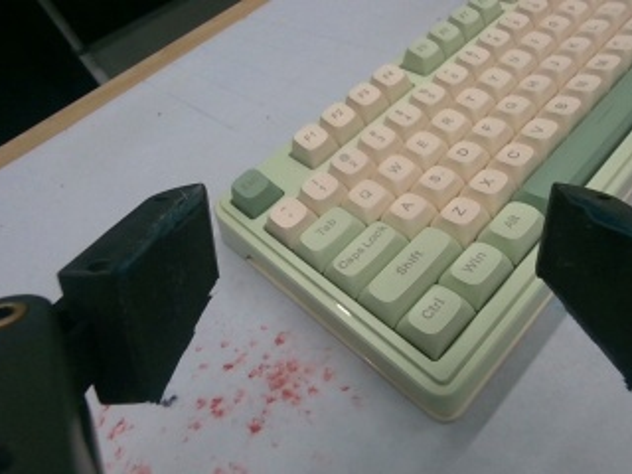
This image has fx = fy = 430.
Straight-line distance, the spot at pixel [520, 228] to the spot at pixel [64, 133]? Use cm. Round it. Tell me briefly. Around 38 centimeters, point to point.
which is deeper the spot at pixel [457, 36] or the spot at pixel [520, 228]
Tell me briefly. The spot at pixel [457, 36] is deeper.
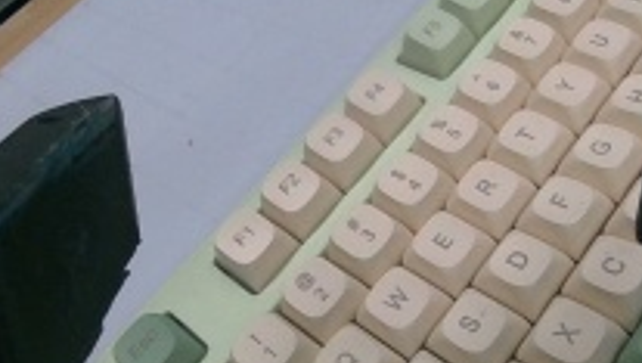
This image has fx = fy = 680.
Straight-line distance, the spot at pixel [566, 32] to the spot at pixel [249, 103]? Use cm. Round it. Tell me briefly. Around 13 centimeters, point to point.
which is deeper the spot at pixel [435, 339] or the spot at pixel [324, 128]
Tell me briefly. The spot at pixel [324, 128] is deeper.
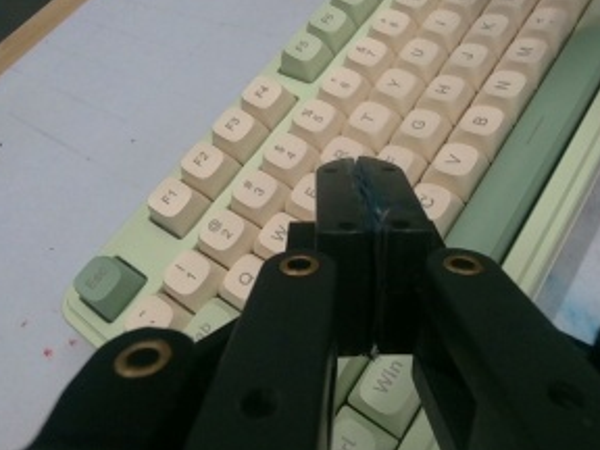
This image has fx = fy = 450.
Straight-line distance, the spot at pixel [67, 67] to the spot at pixel [471, 228]? Use cm. Round it. Tell me briefly. Around 31 centimeters, point to point.
which is deeper the spot at pixel [67, 67] or the spot at pixel [221, 201]
Tell me briefly. The spot at pixel [67, 67] is deeper.
